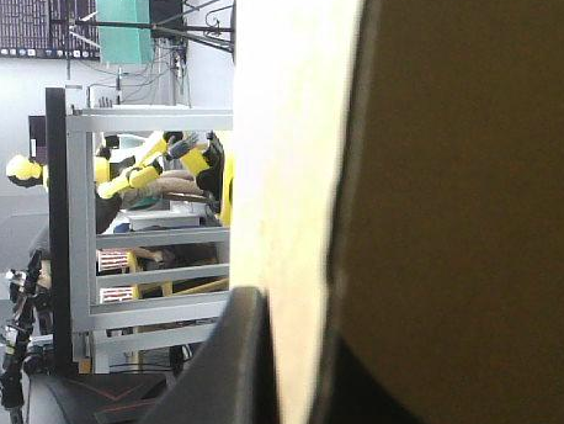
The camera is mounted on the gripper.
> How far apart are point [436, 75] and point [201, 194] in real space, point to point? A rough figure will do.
Roughly 325 cm in a straight line.
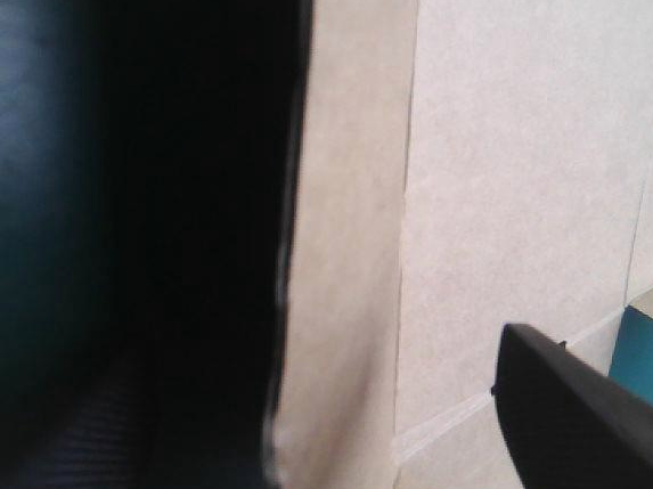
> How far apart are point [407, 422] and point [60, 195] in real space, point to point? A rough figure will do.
Roughly 16 cm in a straight line.
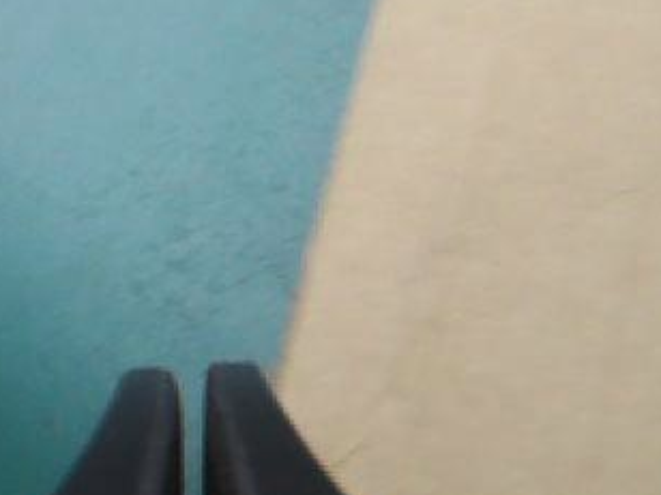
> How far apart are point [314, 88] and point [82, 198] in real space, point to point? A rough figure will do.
Roughly 12 cm in a straight line.
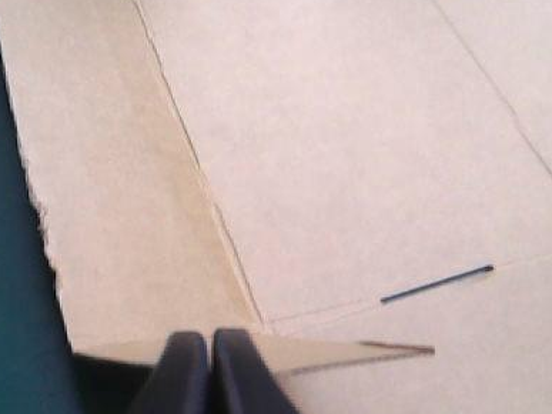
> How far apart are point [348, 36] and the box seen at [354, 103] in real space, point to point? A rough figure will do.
Roughly 5 cm in a straight line.
